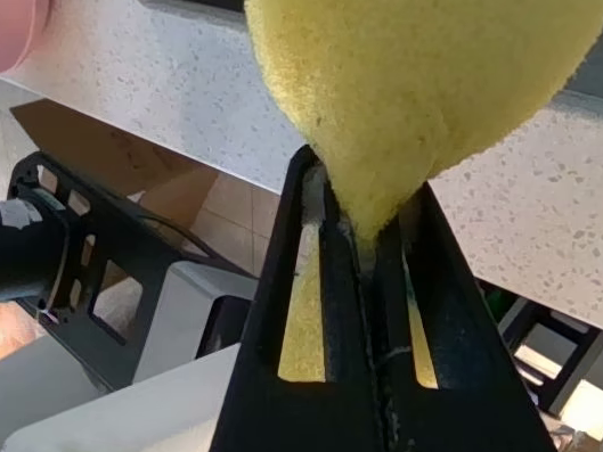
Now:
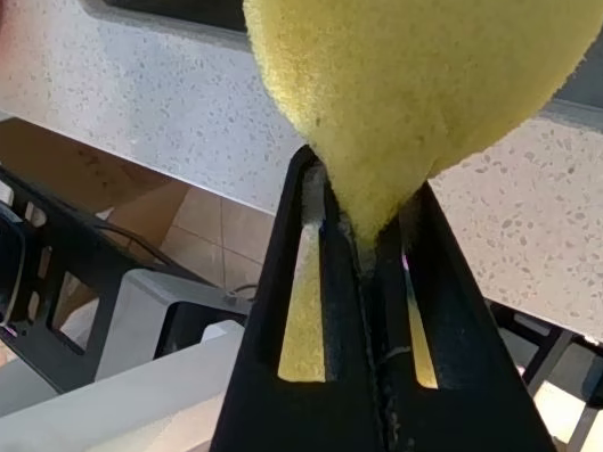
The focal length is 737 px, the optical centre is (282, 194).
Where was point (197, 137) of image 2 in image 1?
[252, 132]
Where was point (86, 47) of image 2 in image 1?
[138, 37]
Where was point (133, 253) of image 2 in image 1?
[178, 244]
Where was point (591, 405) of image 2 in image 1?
out of view
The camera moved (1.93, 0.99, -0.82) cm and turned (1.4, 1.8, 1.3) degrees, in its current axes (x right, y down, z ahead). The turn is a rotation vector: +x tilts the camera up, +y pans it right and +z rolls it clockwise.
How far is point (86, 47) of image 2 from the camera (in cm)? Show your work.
In image 1: (138, 37)
Lens distortion: small
Without the rotation = (138, 37) rotated by (-1.4, -1.8, -1.3) degrees = (111, 58)
Shift in x = 111 - 86 = 25 px
Pixels from centre = 111 - 282 = -171 px
Depth = (focal length × move right - pixels from centre × move ahead) / shift = (737 × 1.93 - (-171) × (-0.82)) / 25 = (1422.41 - 140.22) / 25 = 1282.19 / 25 = 51.3 cm
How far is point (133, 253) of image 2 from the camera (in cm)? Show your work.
In image 1: (178, 244)
Lens distortion: small
Without the rotation = (178, 244) rotated by (-1.4, -1.8, -1.3) degrees = (155, 265)
Shift in x = 155 - 133 = 22 px
Pixels from centre = 155 - 282 = -127 px
Depth = (focal length × move right - pixels from centre × move ahead) / shift = (737 × 1.93 - (-127) × (-0.82)) / 22 = (1422.41 - 104.14) / 22 = 1318.27 / 22 = 59.9 cm
